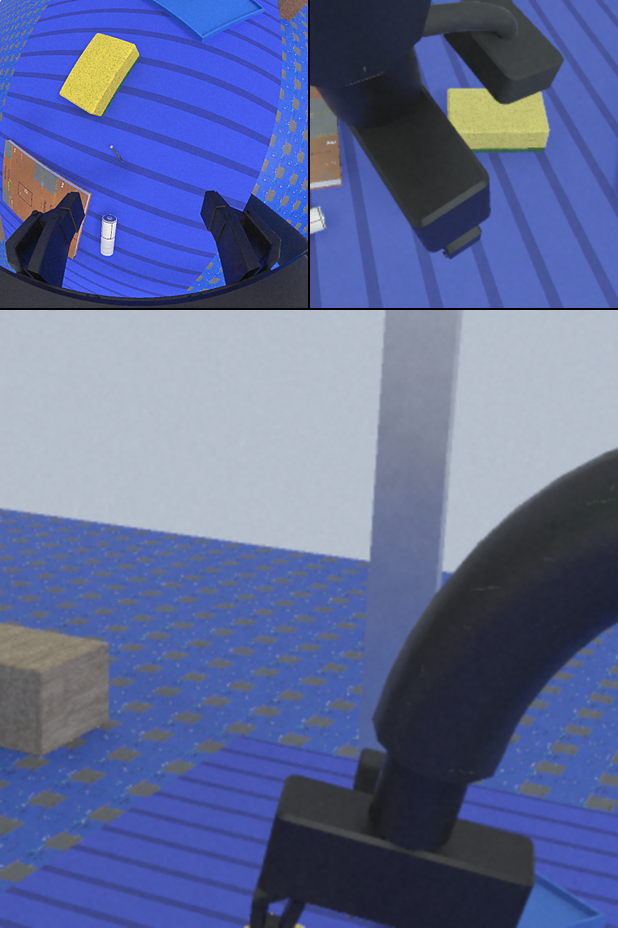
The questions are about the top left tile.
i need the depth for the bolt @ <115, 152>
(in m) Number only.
0.201
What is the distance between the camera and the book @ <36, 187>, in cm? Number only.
21.8
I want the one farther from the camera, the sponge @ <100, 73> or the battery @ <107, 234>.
battery
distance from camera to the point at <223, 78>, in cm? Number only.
17.8
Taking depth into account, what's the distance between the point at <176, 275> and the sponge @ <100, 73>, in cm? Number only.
33.2
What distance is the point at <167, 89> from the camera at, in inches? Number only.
7.4
